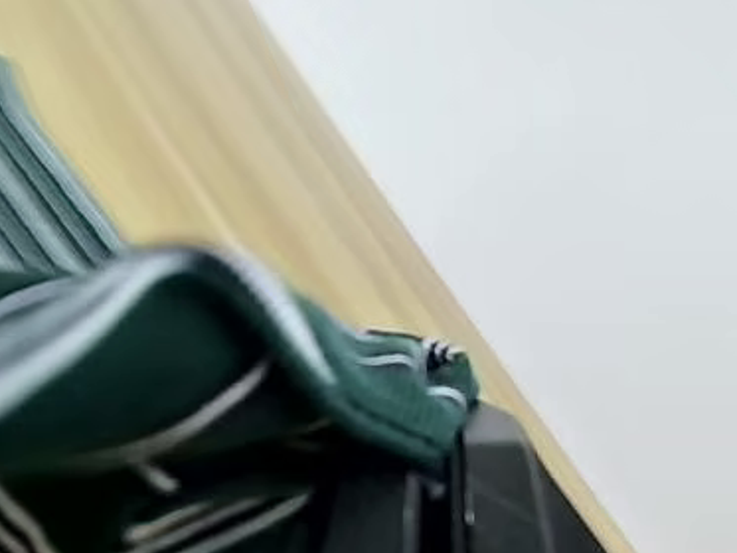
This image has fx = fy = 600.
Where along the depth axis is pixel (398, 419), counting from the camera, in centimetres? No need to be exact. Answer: 7 cm
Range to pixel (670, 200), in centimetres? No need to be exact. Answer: 58 cm
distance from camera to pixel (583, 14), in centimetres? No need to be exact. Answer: 62 cm
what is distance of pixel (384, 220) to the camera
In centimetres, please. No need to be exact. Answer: 66 cm
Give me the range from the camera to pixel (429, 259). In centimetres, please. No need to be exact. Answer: 67 cm
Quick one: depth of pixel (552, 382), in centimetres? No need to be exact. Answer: 61 cm
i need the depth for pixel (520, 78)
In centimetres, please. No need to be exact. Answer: 64 cm
